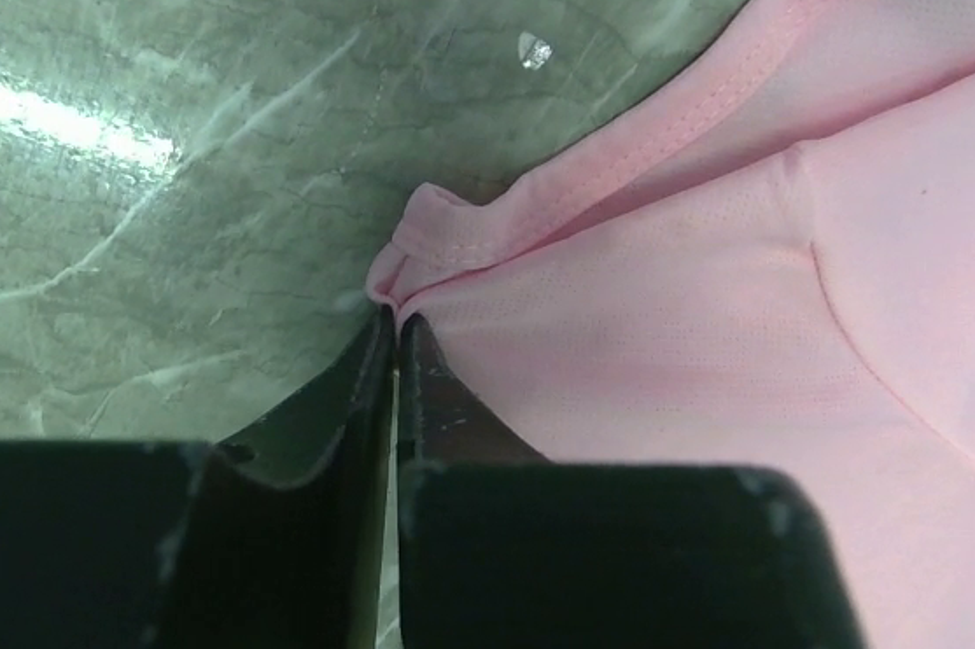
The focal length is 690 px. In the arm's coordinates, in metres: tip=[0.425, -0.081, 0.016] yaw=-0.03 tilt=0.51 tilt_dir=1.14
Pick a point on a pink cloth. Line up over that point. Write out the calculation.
Pink cloth: at (741, 277)
Where the gripper would land: (396, 321)
Offset right in the picture ≈ 0.082 m
Offset up in the picture ≈ 0.004 m
Picture right, in the arm's axes = (cos(yaw), sin(yaw)) = (cos(-0.03), sin(-0.03)) = (1.000, -0.030)
Picture up, in the arm's axes = (-sin(yaw), cos(yaw)) = (0.030, 1.000)
Move = offset right · picture right + offset up · picture up = 0.082 · (1.000, -0.030) + 0.004 · (0.030, 1.000) = (0.082, 0.002) m
New position = tip + move = (0.425, -0.081) + (0.082, 0.002) = (0.507, -0.079) m
Length of the move = √(0.082² + 0.002²) = 0.082 m
Already lined up (within 0.02 m)? 0.082 ≥ 0.02, so no
